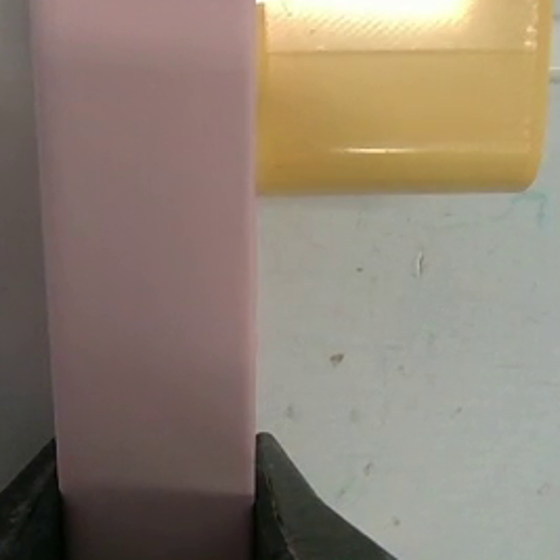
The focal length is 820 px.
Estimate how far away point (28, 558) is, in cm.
9.3
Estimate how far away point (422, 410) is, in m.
0.20
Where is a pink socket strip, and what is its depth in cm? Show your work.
Pixel: (149, 116)
Opposite edges: (49, 304), (254, 304)
Size in pixels = 254 - 49 = 205 px
True size ~ 2.6 cm
Distance from the camera = focal length * true size / size in pixels = 820 * 2.6 / 205 = 10.4 cm
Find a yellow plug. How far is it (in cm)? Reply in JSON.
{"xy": [401, 42], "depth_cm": 11.7}
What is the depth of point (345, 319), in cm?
17.9
